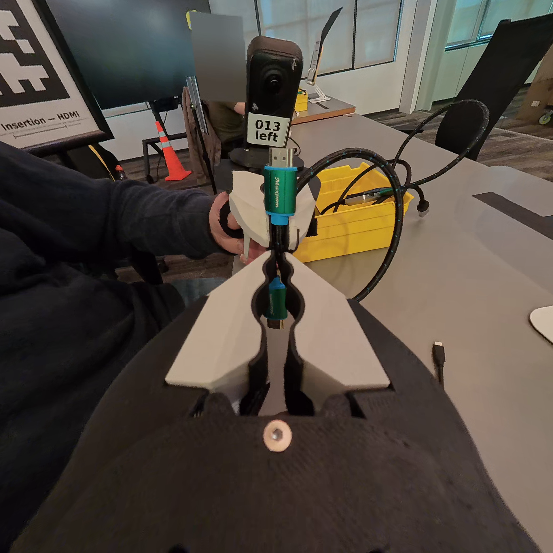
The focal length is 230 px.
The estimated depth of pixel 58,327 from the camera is 24 cm.
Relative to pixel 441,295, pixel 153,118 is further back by 341 cm.
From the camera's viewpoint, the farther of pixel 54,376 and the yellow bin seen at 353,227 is the yellow bin seen at 353,227.
